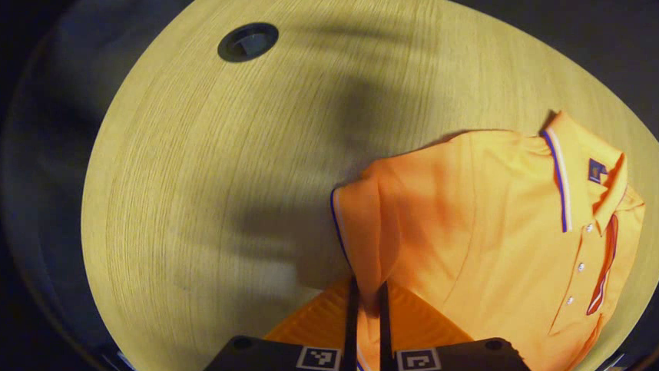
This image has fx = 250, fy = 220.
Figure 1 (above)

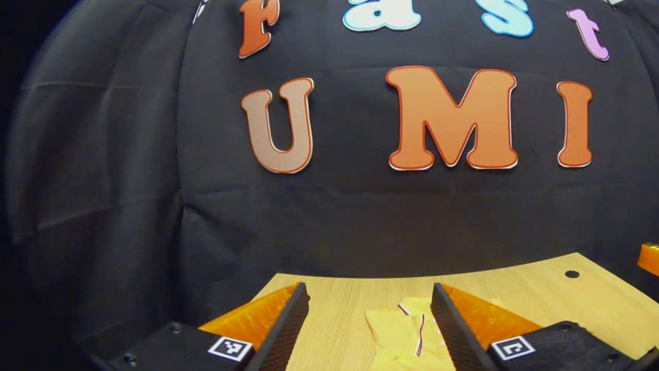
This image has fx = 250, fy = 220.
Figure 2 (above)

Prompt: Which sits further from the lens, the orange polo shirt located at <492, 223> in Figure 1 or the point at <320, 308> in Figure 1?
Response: the orange polo shirt located at <492, 223> in Figure 1

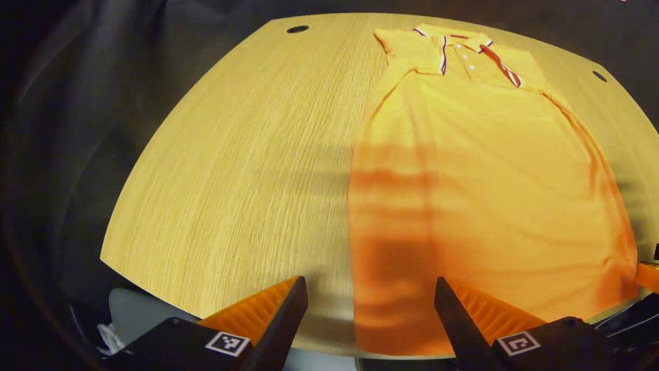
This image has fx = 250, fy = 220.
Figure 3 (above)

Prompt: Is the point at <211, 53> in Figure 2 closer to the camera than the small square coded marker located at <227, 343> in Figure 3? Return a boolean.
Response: false

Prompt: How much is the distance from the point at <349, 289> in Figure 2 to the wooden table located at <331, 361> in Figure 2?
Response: 12.8 inches

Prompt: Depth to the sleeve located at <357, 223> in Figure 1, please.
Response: 5.9 inches

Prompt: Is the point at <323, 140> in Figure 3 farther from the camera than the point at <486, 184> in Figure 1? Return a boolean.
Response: true

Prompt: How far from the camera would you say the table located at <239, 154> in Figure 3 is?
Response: 11.6 inches

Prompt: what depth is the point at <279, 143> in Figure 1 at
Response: 6.6 inches

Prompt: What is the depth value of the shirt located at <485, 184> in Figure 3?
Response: 8.4 inches

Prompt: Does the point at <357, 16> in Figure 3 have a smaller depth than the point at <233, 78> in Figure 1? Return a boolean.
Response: false

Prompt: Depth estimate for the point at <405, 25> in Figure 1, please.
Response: 7.0 inches

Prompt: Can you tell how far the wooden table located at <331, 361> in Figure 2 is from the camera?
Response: 15.4 inches

